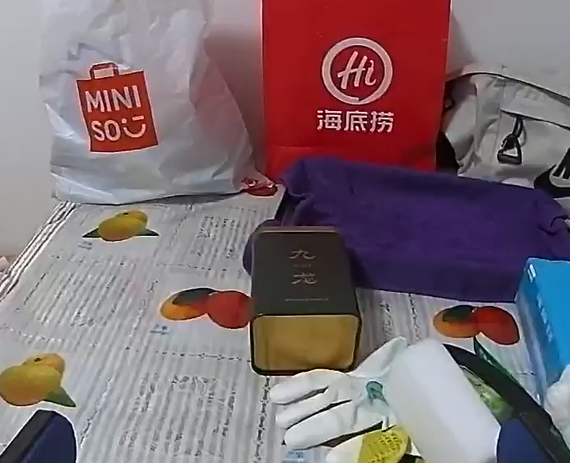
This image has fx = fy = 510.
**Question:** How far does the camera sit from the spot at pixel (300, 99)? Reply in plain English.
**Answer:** It's roughly 0.615 m from the lens.

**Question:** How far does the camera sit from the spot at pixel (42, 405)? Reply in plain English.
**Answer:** It's roughly 0.339 m from the lens.

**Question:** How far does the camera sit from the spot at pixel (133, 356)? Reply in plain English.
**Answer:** It's roughly 0.394 m from the lens.

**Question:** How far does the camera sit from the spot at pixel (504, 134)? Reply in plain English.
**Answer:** It's roughly 0.605 m from the lens.

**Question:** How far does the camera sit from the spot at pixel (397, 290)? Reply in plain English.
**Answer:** It's roughly 0.473 m from the lens.

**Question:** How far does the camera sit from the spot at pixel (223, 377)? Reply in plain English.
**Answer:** It's roughly 0.379 m from the lens.

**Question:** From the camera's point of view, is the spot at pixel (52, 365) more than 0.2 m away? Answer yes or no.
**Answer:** yes

